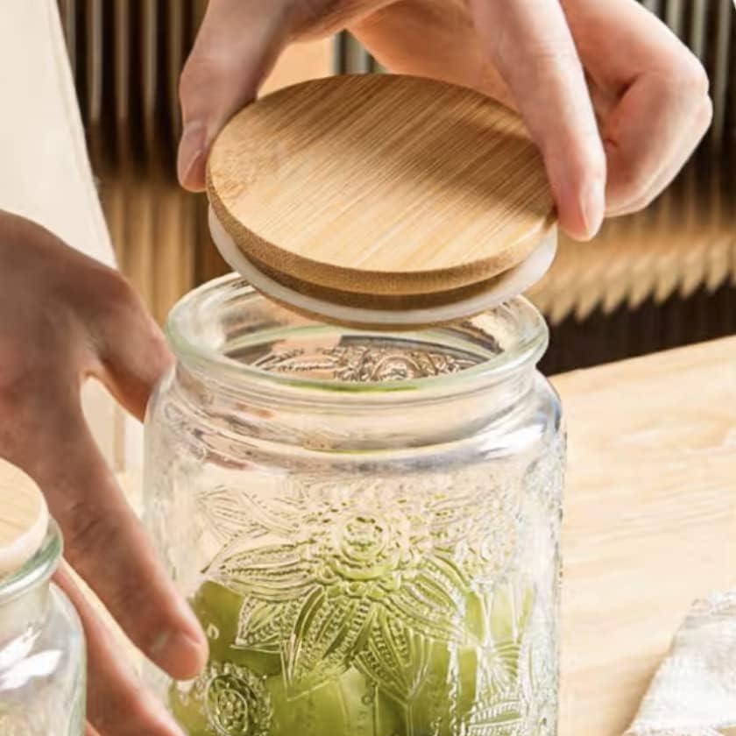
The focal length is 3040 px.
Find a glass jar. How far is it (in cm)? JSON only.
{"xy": [357, 607], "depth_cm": 71.9}
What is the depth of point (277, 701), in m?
0.722
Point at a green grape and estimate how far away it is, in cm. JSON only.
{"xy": [329, 731], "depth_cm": 71.6}
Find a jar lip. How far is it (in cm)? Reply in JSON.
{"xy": [336, 386], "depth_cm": 70.6}
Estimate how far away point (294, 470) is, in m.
0.727
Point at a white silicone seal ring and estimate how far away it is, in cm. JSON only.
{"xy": [390, 317], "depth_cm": 68.4}
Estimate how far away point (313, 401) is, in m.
0.712
